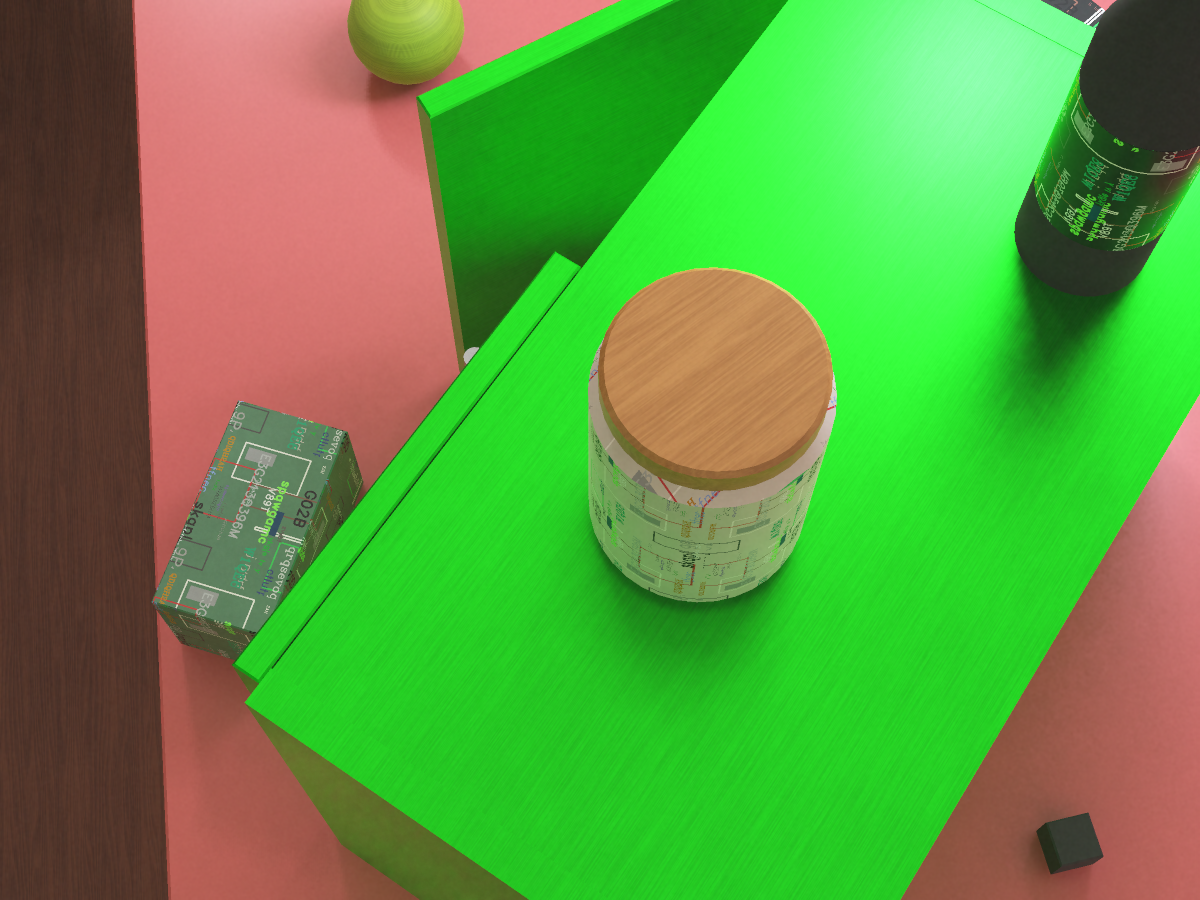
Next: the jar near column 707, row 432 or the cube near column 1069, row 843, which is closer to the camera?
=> the jar
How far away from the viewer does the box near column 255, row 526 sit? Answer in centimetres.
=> 96.3 cm
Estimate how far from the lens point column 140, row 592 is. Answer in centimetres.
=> 196.2 cm
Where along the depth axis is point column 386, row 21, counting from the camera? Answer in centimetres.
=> 111.1 cm
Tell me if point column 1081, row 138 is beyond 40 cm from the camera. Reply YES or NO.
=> YES
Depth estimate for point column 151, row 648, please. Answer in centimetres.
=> 193.6 cm
